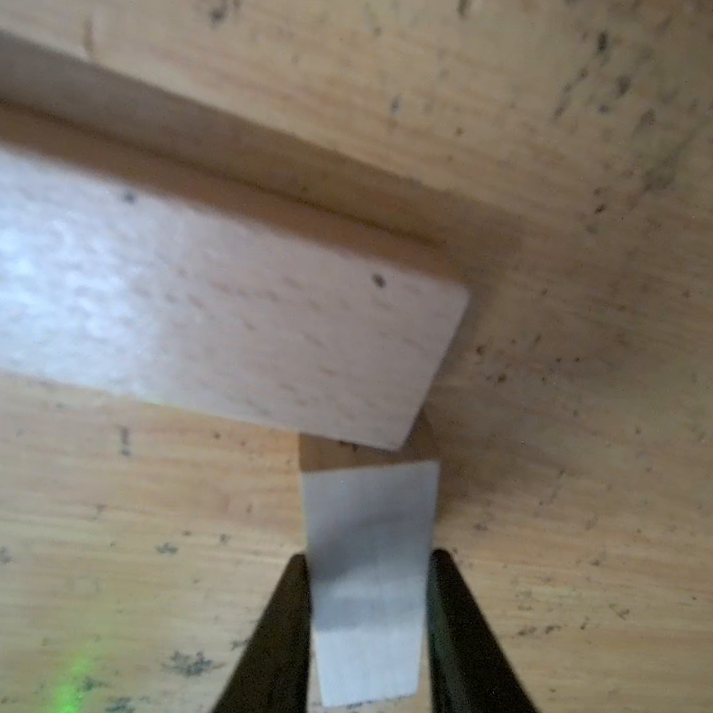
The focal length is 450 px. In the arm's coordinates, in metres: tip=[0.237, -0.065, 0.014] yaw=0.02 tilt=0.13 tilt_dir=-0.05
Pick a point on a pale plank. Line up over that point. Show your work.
Pale plank: at (368, 515)
Spot straight below the gripper: (355, 578)
Error right in the image ≈ 0.000 m
Error up in the image ≈ 0.024 m
Image right, in the arm's axes = (cos(yaw), sin(yaw)) = (cos(0.02), sin(0.02)) = (1.000, 0.020)
Image up, in the arm's axes = (-sin(yaw), cos(yaw)) = (-0.020, 1.000)
Move = error right × image right + error up × image up = 0.000 × (1.000, 0.020) + 0.024 × (-0.020, 1.000) = (0.000, 0.024) m
Goal = tip + move = (0.237, -0.065) + (0.000, 0.024) = (0.237, -0.041) m
Length of the move = √(0.000² + 0.024²) = 0.024 m
Lined up before moving (within 0.02 m)? 0.024 ≥ 0.02, so no
